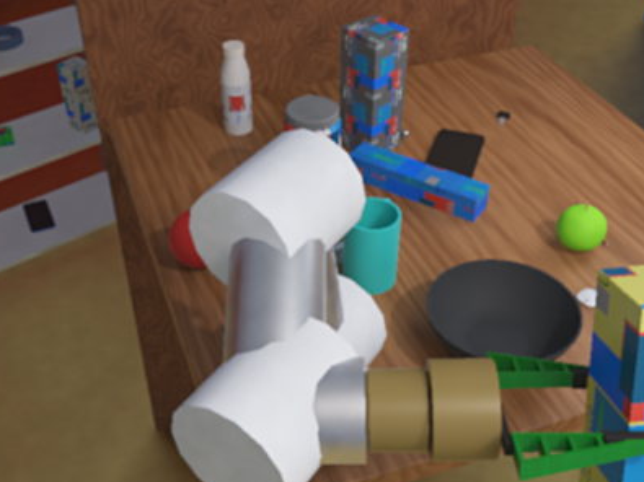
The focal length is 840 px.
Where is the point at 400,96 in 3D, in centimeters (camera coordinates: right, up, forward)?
(11.2, 20.6, 121.7)

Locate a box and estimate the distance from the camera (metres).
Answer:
(421,181), 1.136 metres

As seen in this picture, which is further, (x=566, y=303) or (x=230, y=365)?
(x=566, y=303)

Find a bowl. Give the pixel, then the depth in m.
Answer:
(502, 310), 0.978 m

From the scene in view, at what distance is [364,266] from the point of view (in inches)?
38.73

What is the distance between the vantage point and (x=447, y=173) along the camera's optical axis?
114.9cm

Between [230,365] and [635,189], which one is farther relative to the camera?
[635,189]

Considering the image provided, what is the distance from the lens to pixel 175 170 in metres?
1.220

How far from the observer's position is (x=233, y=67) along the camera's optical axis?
48.54 inches

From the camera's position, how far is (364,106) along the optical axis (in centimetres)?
120.0

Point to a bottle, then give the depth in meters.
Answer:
(235, 90), 1.251 meters

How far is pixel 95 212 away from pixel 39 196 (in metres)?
0.230

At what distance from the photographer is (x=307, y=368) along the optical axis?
60.9cm

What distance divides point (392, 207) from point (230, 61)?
390mm

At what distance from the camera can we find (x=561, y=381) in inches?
26.25

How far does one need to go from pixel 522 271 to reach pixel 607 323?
36.5 centimetres

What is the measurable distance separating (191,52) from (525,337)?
76.9 cm

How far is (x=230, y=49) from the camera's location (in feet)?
3.996

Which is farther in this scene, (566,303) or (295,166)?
(566,303)

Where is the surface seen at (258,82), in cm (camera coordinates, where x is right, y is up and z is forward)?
(-11.2, 27.9, 148.8)
